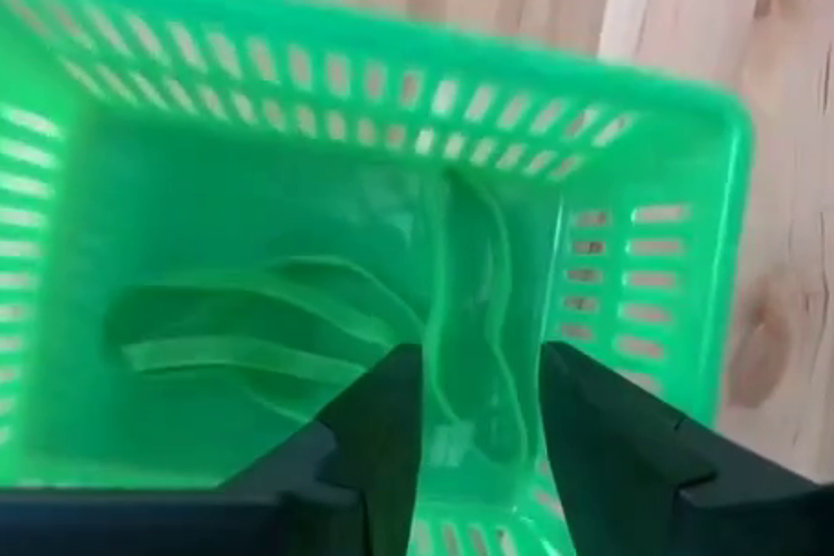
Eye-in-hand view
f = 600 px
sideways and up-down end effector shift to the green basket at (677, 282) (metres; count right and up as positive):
(0.037, 0.014)
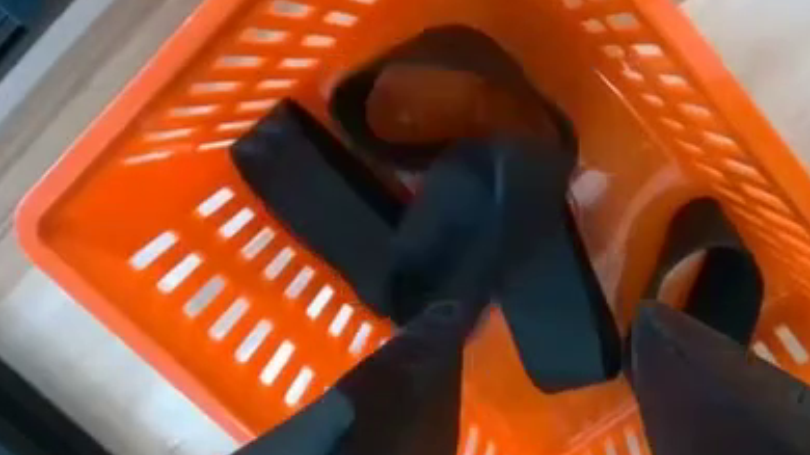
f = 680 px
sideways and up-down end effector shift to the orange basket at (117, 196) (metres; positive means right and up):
(-0.084, 0.015)
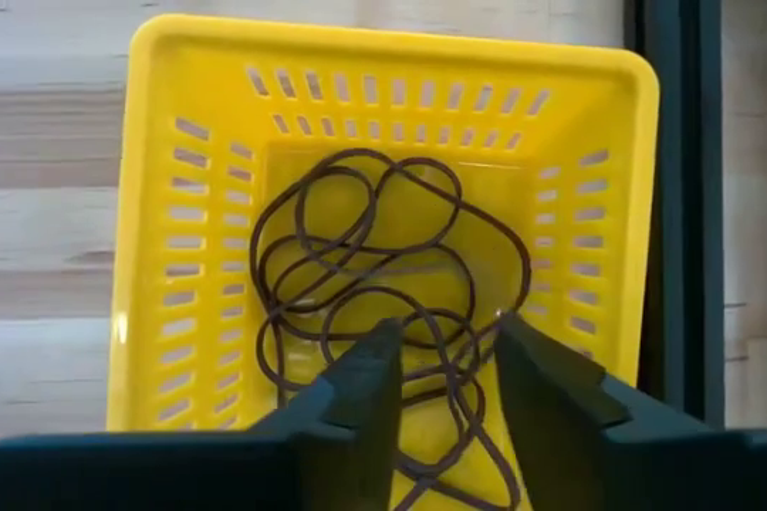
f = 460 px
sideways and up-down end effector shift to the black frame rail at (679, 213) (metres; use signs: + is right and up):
(0.071, 0.019)
